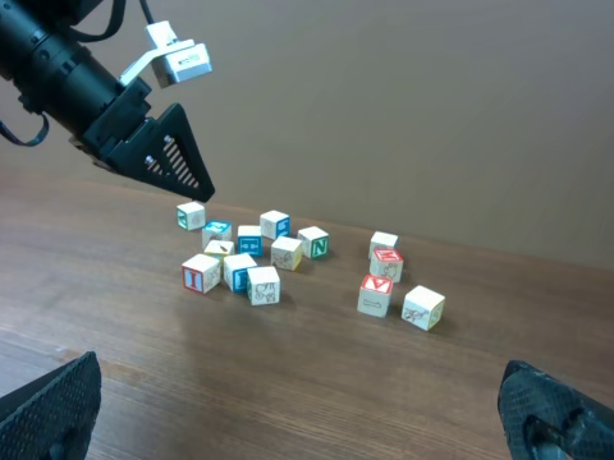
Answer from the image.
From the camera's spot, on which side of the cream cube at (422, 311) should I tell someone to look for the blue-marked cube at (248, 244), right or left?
left
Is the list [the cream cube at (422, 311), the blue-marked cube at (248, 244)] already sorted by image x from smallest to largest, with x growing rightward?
no
